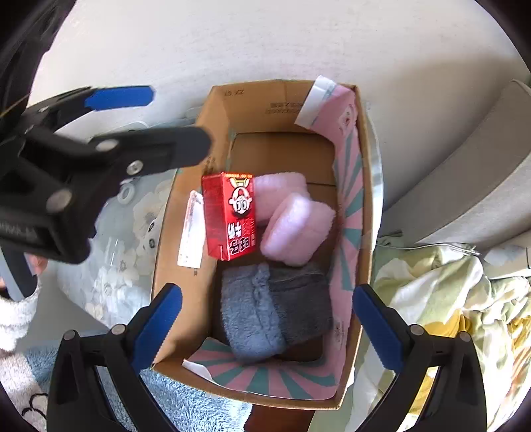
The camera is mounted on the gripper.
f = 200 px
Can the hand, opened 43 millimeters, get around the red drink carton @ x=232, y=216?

No.

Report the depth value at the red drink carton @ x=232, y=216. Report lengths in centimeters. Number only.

19.7

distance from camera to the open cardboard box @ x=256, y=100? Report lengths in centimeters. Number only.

22.2

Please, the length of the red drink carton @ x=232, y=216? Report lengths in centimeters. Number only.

8.7

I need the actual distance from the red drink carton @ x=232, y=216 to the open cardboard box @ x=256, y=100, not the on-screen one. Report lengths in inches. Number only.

6.1

